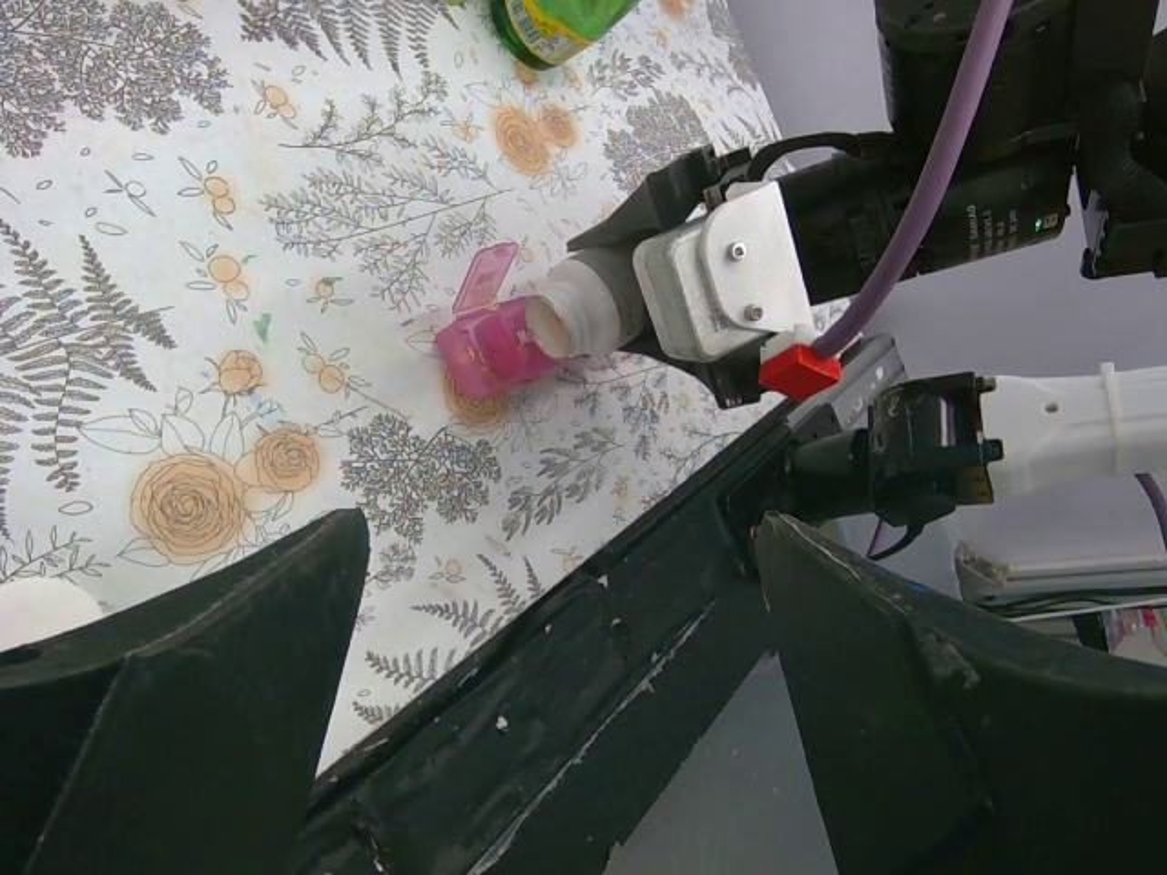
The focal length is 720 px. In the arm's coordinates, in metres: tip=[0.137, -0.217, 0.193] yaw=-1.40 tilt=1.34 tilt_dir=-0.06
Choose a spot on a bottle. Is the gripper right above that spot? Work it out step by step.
Bottle: at (544, 31)
Where the gripper would land: (242, 611)
Error right in the picture: about 0.102 m
Error up in the picture: about 0.344 m
Picture right, in the arm's axes = (cos(yaw), sin(yaw)) = (cos(-1.40), sin(-1.40)) = (0.170, -0.985)
Picture up, in the arm's axes = (-sin(yaw), cos(yaw)) = (0.985, 0.170)
Move = error right * picture right + error up * picture up = 0.102 * (0.170, -0.985) + 0.344 * (0.985, 0.170) = (0.356, -0.042) m
Target = tip + move = (0.137, -0.217) + (0.356, -0.042) = (0.493, -0.259) m
Distance to move = sqrt(0.356^2 + (-0.042)^2) = 0.358 m
Lined up (within 0.02 m)? 0.358 >= 0.02, so no
